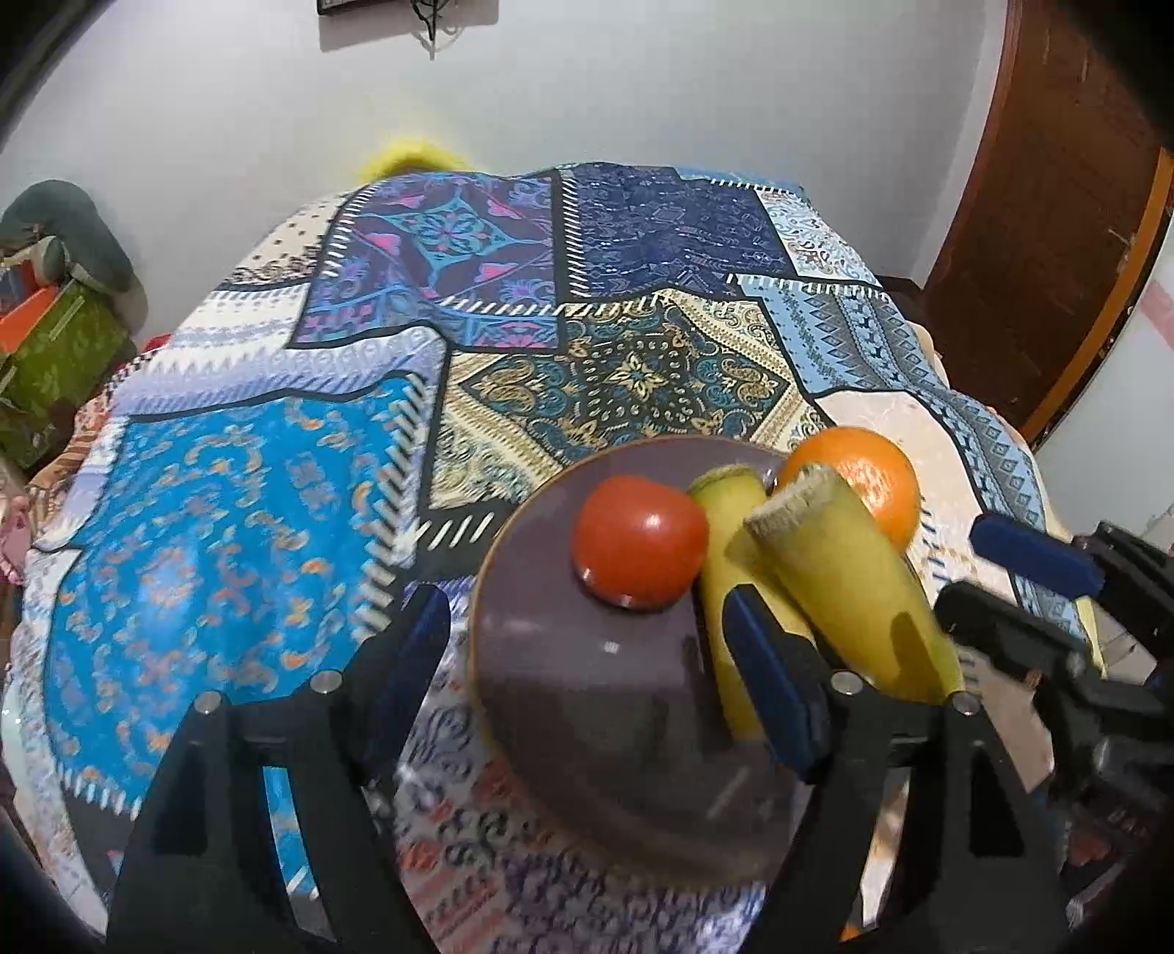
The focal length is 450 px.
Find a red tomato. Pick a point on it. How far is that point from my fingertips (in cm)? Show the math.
Where the fingertips would meet: at (587, 591), depth ≈ 13.1 cm
Red tomato: at (637, 548), depth ≈ 14.9 cm
Ahead = object depth − fingertip depth = 14.9 − 13.1 = 1.8 cm
Right of the fingertips ≈ 1.7 cm
Down from the fingertips ≈ -1.0 cm
Total distance = √(ahead² + right² + down²) = √(1.8² + 1.7² + (-1.0)²) = 2.7 cm
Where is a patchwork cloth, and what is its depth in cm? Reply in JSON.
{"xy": [336, 439], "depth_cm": 21.9}
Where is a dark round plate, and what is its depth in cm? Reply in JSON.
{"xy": [601, 707], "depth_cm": 14.4}
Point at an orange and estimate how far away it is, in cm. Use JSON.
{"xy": [866, 459], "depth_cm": 15.3}
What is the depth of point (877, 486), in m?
0.15
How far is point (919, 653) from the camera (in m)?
0.11
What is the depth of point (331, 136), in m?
0.72
